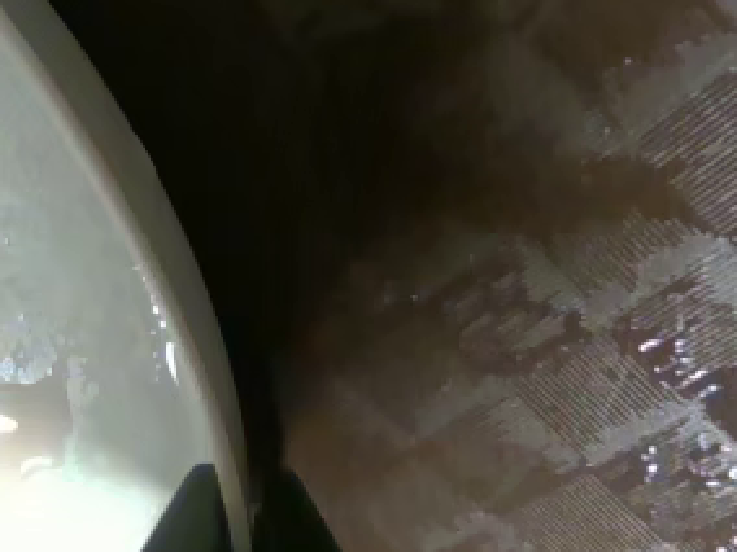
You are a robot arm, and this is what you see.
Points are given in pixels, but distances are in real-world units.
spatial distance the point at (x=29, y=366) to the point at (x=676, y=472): 0.078 m.
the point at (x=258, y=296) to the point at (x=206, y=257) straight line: 0.007 m.
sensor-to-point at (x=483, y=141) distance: 0.082 m.
